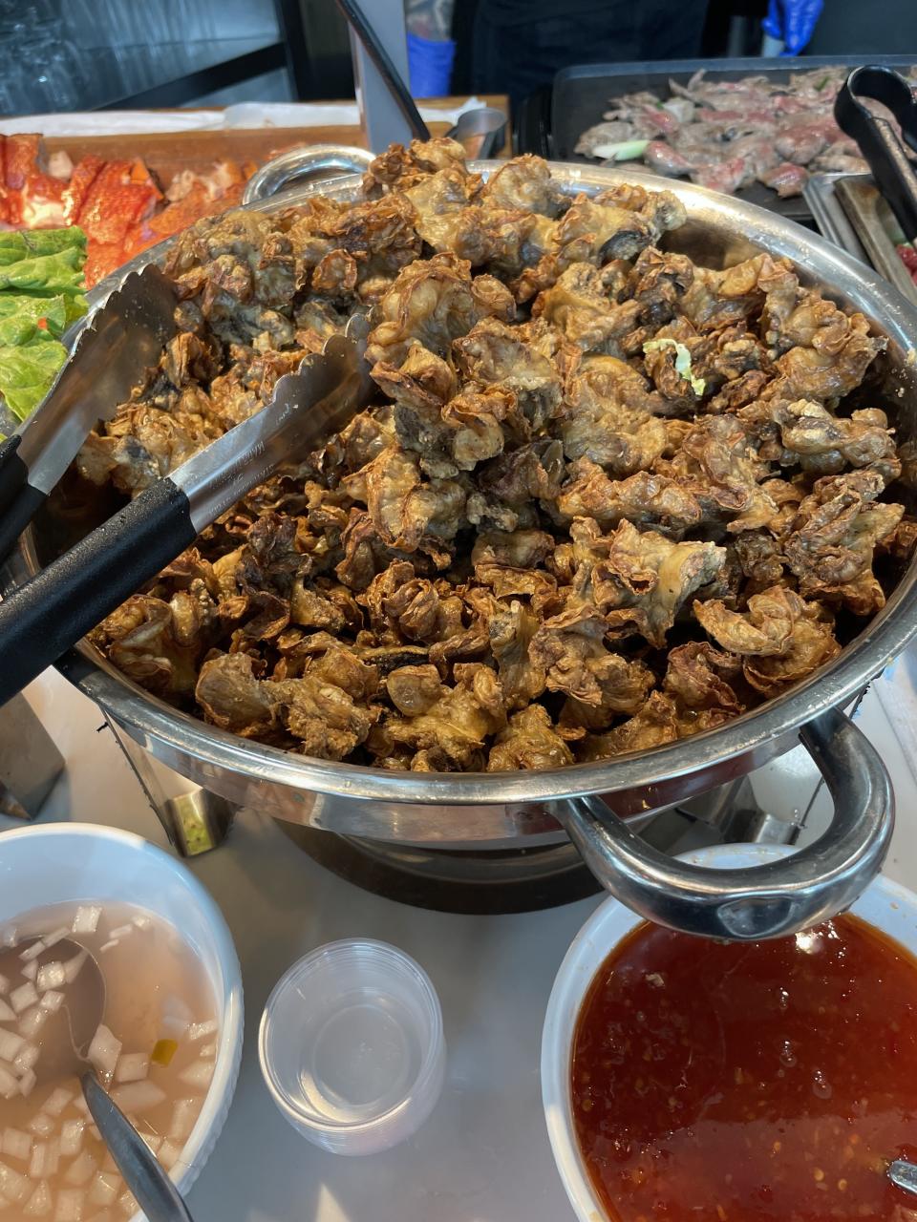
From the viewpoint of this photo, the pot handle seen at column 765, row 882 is 389 millimeters away.
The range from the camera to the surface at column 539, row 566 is 516 millimeters.
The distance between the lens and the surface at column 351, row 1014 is 554 millimeters.
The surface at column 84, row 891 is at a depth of 568 millimeters.
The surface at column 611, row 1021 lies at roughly 520 millimeters from the camera.
